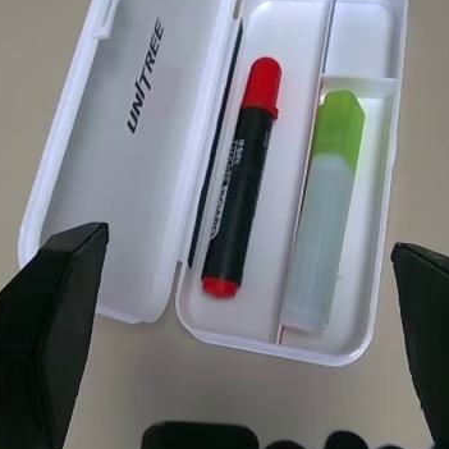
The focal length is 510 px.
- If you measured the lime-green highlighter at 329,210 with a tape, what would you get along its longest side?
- ~113 millimeters
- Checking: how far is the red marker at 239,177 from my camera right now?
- ~236 millimeters
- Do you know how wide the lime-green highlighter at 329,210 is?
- ~21 millimeters
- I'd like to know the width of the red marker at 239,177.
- ~17 millimeters
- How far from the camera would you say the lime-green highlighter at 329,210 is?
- ~222 millimeters
